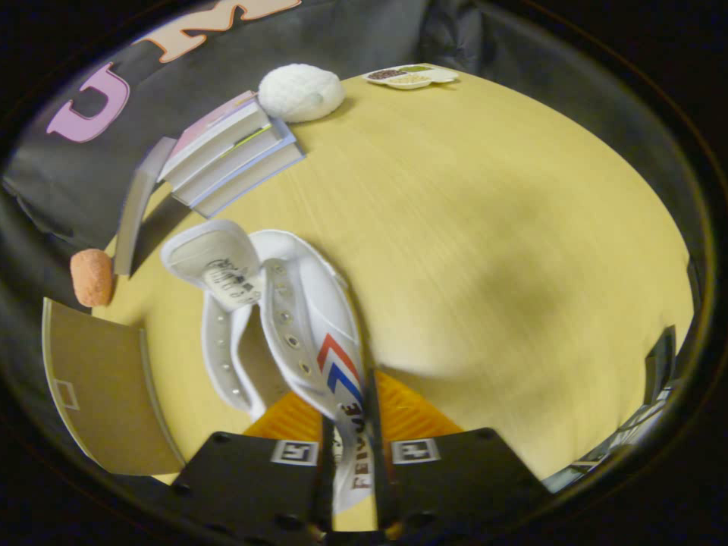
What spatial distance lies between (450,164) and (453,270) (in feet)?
0.415

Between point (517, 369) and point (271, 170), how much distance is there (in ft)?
1.134

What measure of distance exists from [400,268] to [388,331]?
5.4 centimetres

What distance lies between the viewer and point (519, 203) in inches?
6.96

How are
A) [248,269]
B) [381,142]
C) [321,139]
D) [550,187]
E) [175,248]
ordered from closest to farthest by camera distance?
[175,248] → [248,269] → [550,187] → [381,142] → [321,139]

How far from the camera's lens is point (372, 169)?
9.28 inches

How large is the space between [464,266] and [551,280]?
0.238ft

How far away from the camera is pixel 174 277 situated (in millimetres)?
269

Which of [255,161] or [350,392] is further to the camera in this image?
[255,161]

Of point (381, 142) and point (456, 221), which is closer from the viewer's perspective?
point (456, 221)

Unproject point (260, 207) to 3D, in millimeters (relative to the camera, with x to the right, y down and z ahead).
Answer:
(-118, -88, 261)

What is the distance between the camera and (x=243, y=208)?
0.270 meters

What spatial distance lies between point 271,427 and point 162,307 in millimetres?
300

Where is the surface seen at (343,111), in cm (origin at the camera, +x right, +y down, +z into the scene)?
(-2.8, -29.8, 31.6)

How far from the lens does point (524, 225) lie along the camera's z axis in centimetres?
16.9

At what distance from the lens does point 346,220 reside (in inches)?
8.59

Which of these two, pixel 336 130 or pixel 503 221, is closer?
pixel 503 221

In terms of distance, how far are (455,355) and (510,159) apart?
21.9 cm

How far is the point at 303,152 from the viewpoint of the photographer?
0.284 metres

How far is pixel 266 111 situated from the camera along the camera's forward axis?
274mm

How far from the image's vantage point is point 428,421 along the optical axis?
0.084 m

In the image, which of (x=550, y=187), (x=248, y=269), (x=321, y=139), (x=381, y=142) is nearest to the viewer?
(x=248, y=269)

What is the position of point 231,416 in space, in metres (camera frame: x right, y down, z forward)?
(-0.127, 0.159, 0.177)
